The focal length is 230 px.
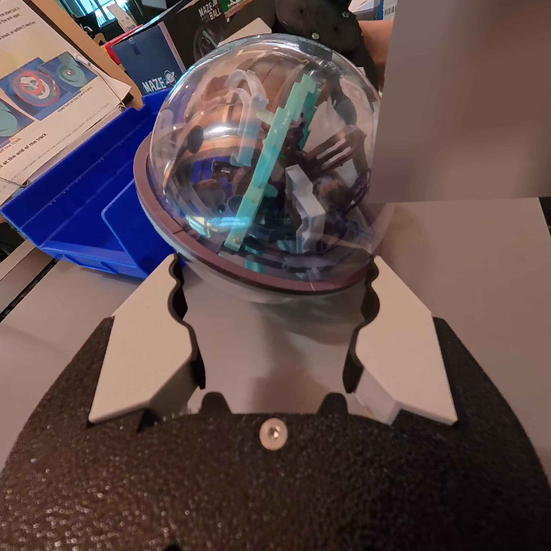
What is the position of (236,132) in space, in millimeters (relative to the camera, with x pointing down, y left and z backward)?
(-69, 19, -111)

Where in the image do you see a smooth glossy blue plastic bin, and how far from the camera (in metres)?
(86, 209), 0.335 metres

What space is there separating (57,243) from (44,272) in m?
0.126

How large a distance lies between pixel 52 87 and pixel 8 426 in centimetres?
43.1

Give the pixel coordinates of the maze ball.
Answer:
(265, 167)

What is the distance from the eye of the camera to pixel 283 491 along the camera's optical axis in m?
0.042

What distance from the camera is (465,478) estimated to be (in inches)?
1.84

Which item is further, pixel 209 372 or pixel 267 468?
pixel 209 372

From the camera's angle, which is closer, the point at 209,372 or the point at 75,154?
the point at 209,372

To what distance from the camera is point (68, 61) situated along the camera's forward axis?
348 millimetres

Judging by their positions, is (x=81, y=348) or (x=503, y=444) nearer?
(x=503, y=444)

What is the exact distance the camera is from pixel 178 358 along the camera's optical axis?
0.231ft

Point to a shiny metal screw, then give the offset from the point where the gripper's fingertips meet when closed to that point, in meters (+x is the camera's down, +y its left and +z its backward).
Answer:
[273, 441], offset (0.052, 0.001, 0.101)

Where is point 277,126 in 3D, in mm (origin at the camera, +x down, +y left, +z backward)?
(-68, -1, -105)

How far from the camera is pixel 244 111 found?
0.362 ft

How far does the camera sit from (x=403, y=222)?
0.215m

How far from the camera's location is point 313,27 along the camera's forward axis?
186 millimetres

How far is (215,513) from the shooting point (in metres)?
0.040

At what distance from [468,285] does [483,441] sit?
0.150 meters

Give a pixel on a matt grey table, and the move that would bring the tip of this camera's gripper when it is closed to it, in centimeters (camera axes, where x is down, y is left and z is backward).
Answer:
(447, 283), offset (2.0, -12.8, -1.9)

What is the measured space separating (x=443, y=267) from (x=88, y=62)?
0.556 metres
